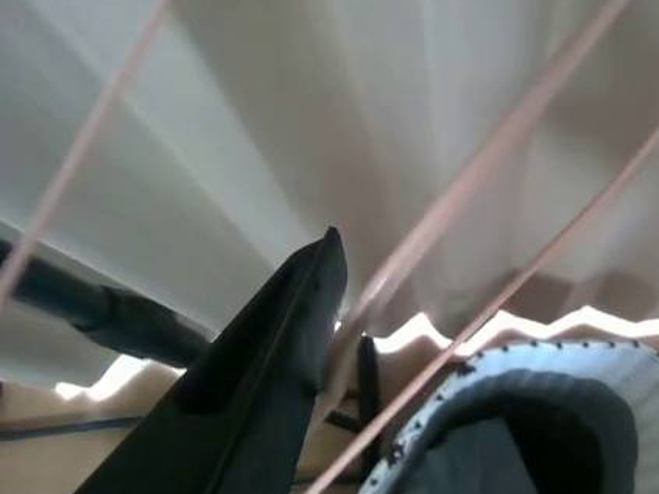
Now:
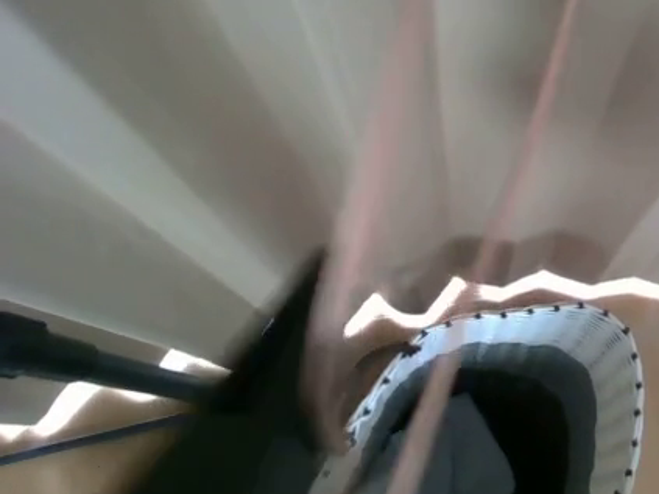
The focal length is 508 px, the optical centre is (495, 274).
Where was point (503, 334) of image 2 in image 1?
[552, 363]
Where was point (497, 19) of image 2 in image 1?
[600, 63]
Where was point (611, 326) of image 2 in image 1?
out of view
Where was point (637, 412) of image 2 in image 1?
out of view
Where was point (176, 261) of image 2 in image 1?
[249, 258]
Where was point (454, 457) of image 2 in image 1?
[483, 479]
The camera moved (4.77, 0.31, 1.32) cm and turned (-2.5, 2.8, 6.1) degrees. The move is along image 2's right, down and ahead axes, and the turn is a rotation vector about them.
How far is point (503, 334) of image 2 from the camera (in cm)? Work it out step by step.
Same point in image 1: (552, 363)
Lens distortion: small
Without the rotation = (552, 363) rotated by (2.5, -2.8, -6.1) degrees = (535, 335)
Disparity in x = 535 - 503 = 32 px
Pixels from centre = 535 - 495 = 40 px
Depth = (focal length · move right - pixels from centre · move ahead) / disparity = (508 · 4.77 - 40 · 1.32) / 32 = (2423.16 - 52.8) / 32 = 2370.36 / 32 = 74.1 cm
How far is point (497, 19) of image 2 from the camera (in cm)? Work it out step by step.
Same point in image 1: (600, 63)
Lens distortion: small
Without the rotation = (600, 63) rotated by (2.5, -2.8, -6.1) degrees = (552, 29)
Disparity in x = 552 - 497 = 55 px
Pixels from centre = 552 - 495 = 57 px
Depth = (focal length · move right - pixels from centre · move ahead) / disparity = (508 · 4.77 - 57 · 1.32) / 55 = (2423.16 - 75.24) / 55 = 2347.92 / 55 = 42.7 cm
